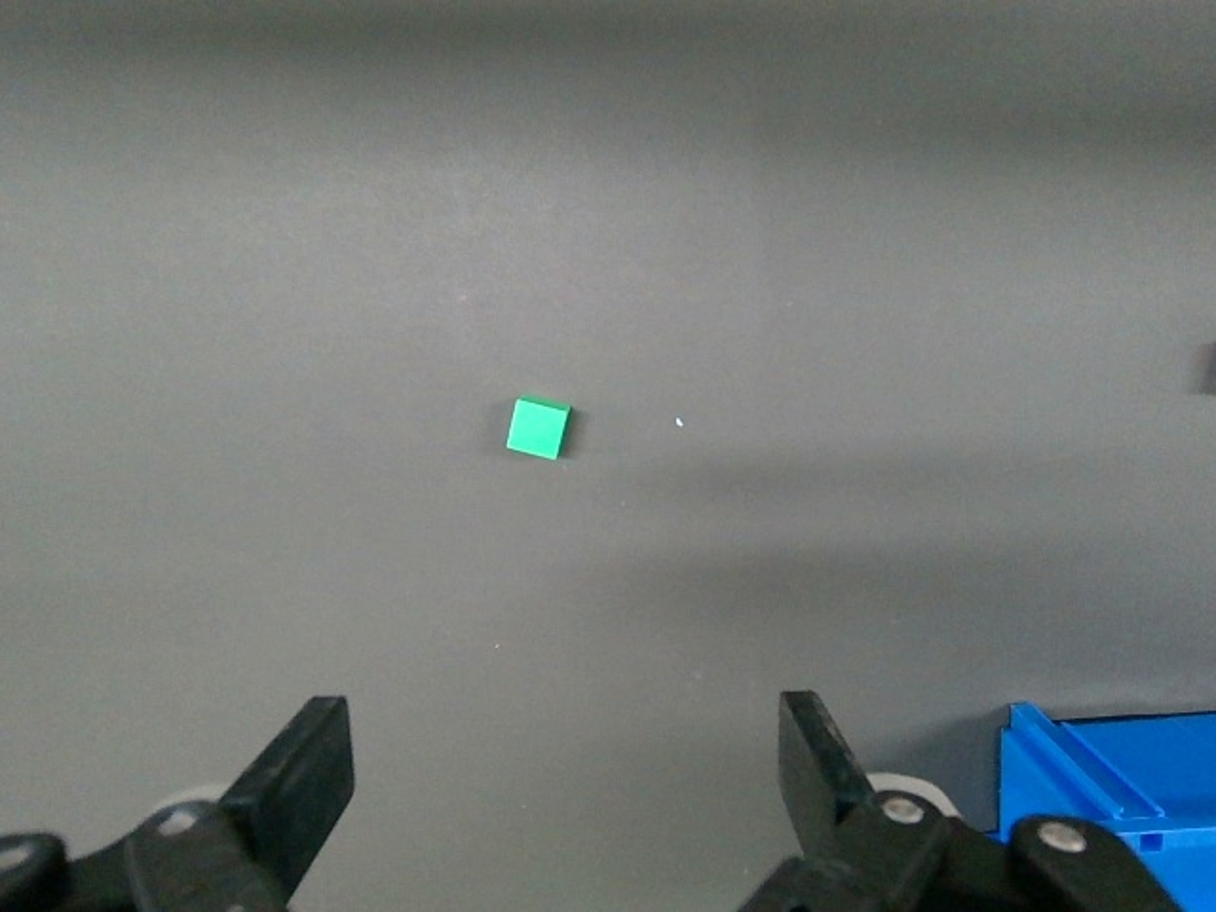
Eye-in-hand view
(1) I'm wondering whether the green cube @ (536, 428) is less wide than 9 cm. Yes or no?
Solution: Yes
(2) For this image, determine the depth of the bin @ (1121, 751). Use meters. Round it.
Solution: Approximately 0.53 m
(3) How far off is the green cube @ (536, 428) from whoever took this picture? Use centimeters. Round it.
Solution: Approximately 51 cm
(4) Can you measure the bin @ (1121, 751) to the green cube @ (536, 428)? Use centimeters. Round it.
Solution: Approximately 48 cm
